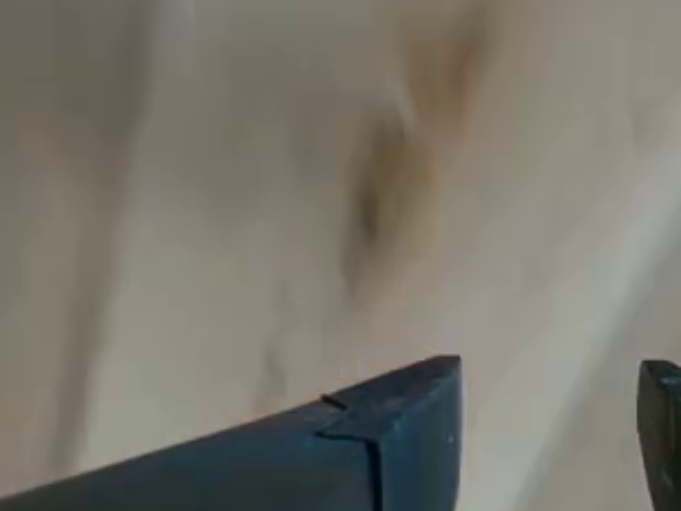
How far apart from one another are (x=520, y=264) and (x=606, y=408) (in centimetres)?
4.0

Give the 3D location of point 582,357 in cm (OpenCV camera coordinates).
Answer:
(4.9, 2.1, 14.0)

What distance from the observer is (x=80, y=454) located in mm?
158

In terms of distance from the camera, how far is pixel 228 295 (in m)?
0.14

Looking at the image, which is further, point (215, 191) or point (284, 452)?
point (215, 191)

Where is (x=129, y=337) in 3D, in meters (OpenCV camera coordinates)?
(-0.038, 0.015, 0.145)

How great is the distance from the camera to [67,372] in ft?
0.49

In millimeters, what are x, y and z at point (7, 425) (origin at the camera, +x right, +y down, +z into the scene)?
(-63, 33, 156)

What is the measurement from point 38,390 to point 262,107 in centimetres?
7.3

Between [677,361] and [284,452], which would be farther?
[677,361]

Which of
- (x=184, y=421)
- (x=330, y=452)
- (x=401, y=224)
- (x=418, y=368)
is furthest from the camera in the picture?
(x=184, y=421)

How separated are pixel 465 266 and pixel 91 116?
6.8 cm

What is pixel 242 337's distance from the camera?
0.472 ft

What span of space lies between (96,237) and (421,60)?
6.5 centimetres

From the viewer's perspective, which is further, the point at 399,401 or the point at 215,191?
the point at 215,191

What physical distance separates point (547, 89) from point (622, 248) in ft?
0.11

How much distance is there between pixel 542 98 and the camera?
0.389ft

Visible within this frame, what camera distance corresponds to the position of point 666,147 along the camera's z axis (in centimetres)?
12.0

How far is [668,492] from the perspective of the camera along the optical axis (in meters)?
0.09

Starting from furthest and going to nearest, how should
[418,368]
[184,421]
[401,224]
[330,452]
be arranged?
[184,421] → [401,224] → [418,368] → [330,452]

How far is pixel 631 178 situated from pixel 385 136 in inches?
1.76

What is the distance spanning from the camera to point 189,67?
122mm

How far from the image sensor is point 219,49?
0.12 m
